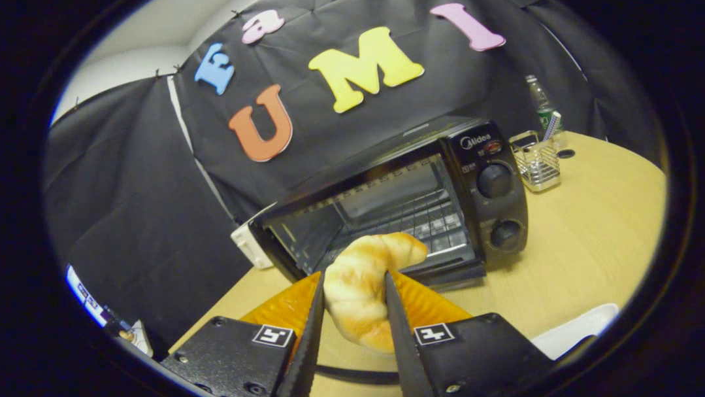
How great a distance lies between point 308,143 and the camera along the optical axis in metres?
0.728

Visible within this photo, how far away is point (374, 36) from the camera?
528 millimetres

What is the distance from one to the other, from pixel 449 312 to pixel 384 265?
6.5cm

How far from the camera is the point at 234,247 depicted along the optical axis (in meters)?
0.878

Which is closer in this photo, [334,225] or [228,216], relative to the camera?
[334,225]

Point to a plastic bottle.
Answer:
(541,105)

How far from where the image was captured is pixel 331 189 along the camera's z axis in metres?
0.215

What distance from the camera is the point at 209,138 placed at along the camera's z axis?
2.656ft

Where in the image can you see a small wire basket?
(537, 164)

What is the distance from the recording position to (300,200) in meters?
0.236

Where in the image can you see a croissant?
(364, 288)

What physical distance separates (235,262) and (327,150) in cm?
74.6

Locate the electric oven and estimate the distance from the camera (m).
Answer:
(403, 203), 0.430 m

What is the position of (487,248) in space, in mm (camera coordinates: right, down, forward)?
(161, 69, 207)

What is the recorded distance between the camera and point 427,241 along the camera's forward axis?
0.933 ft

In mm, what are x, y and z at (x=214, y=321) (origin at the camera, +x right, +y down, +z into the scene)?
(-59, 61, 59)

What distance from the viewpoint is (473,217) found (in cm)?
19.3

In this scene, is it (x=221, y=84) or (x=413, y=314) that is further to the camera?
(x=221, y=84)

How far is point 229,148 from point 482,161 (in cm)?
96.5

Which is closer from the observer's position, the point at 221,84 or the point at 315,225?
the point at 315,225

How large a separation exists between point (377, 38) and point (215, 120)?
817 mm

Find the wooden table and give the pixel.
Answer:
[586, 246]
